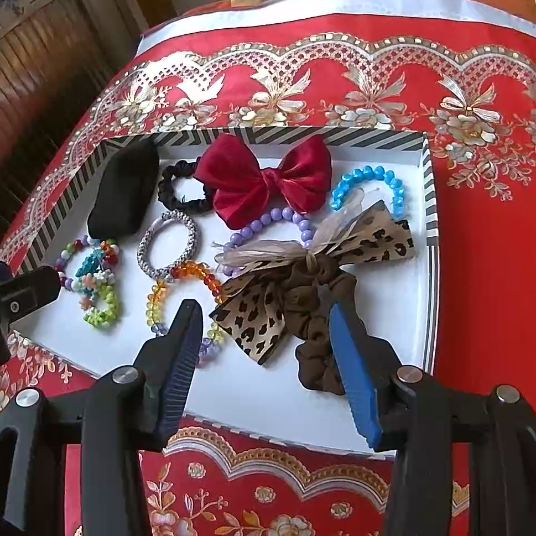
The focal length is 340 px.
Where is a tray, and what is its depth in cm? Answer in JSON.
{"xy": [237, 393], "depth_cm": 19.4}
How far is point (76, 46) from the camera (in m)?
0.55
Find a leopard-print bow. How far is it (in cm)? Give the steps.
Position in the image: (271, 298)
Opposite edges: (216, 322), (397, 221)
Size in the image = √((397 - 216)² + (322 - 221)²) = 207 px
Physical size ≈ 13.2 cm
Distance from the camera = focal length · physical size / size in the image = 340 · 13.2 / 207 = 21.7 cm
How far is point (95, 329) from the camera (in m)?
0.24
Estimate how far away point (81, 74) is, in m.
0.59
